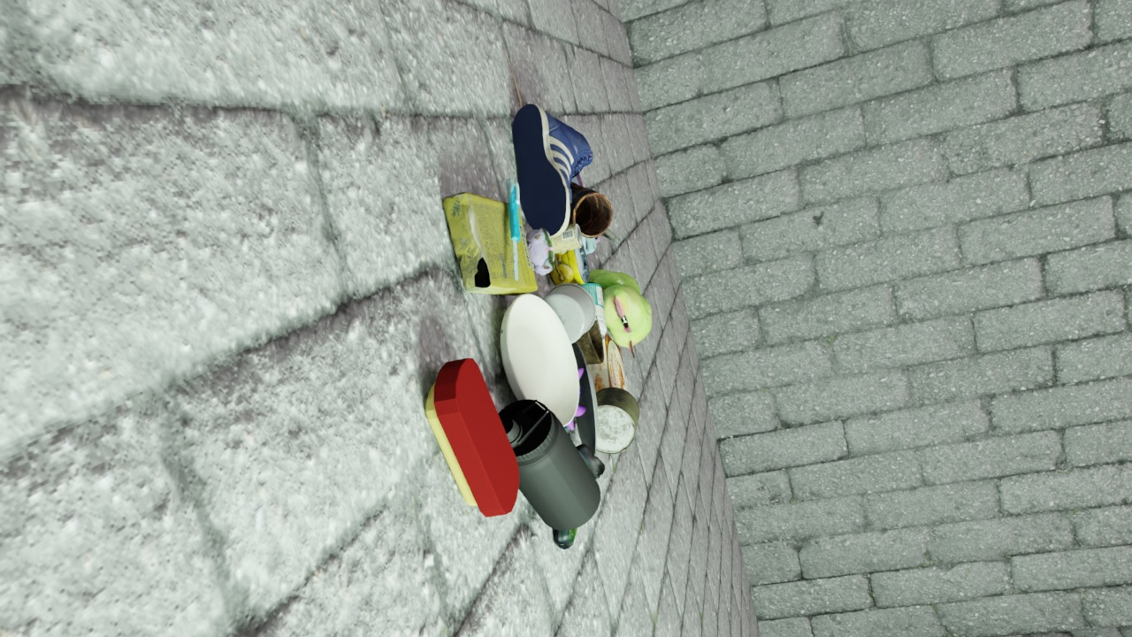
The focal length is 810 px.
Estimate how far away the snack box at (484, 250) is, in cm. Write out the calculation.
Opposite edges: (474, 194), (502, 294)
Real size parallel to the image plane ≈ 13.0 cm
Size in pixels = √((502 - 474)² + (294 - 194)²) = 104 px
Depth = focal length · real size / size in pixels = 810 · 13.0 / 104 = 101.2 cm
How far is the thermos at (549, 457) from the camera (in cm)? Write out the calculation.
Opposite edges: (506, 406), (585, 523)
Real size parallel to the image plane ≈ 17.0 cm
Size in pixels = √((585 - 506)² + (523 - 406)²) = 141 px
Depth = focal length · real size / size in pixels = 810 · 17.0 / 141 = 97.7 cm
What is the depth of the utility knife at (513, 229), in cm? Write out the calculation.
Opposite edges: (512, 179), (518, 280)
Real size parallel to the image plane ≈ 12.6 cm
Size in pixels = √((518 - 512)² + (280 - 179)²) = 101 px
Depth = focal length · real size / size in pixels = 810 · 12.6 / 101 = 101.0 cm
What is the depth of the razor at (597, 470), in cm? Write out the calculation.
Opposite edges: (589, 449), (561, 548)
Real size parallel to the image plane ≈ 14.4 cm
Size in pixels = √((589 - 561)² + (548 - 449)²) = 103 px
Depth = focal length · real size / size in pixels = 810 · 14.4 / 103 = 113.2 cm
